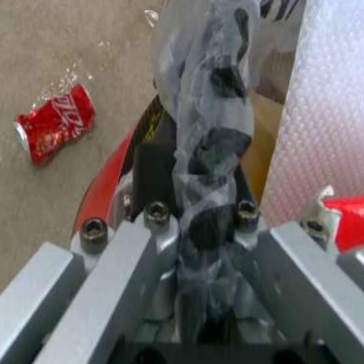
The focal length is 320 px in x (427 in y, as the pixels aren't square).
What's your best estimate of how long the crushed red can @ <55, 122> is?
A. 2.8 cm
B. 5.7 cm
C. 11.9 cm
C. 11.9 cm
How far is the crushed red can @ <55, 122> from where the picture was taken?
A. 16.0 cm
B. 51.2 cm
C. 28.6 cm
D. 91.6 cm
B. 51.2 cm
